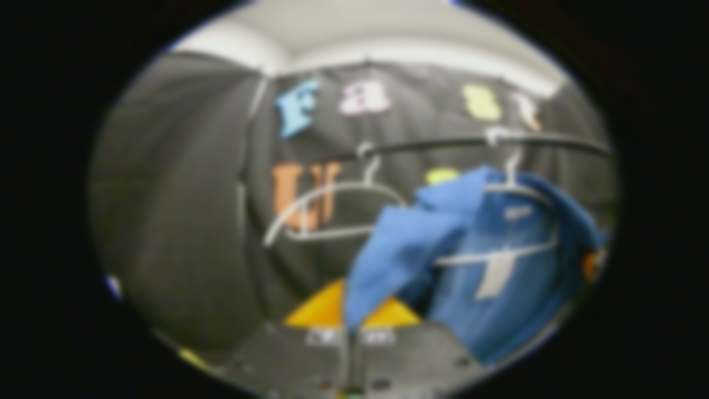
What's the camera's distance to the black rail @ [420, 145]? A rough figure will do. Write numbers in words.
Twenty-five centimetres.
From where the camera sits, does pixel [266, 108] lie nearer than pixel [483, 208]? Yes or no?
No.
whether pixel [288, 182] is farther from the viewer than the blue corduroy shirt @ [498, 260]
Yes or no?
Yes.
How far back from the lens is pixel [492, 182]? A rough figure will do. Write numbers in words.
Sixteen centimetres.
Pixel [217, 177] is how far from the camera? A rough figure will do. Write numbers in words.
Sixty centimetres.
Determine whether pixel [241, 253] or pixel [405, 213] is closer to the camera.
Pixel [405, 213].
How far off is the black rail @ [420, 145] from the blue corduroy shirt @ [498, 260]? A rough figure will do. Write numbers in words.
Twenty-two centimetres.
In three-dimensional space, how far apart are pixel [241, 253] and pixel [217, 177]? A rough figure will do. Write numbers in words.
Forty-one centimetres.
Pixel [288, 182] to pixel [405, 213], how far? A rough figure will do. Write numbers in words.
Sixty-seven centimetres.
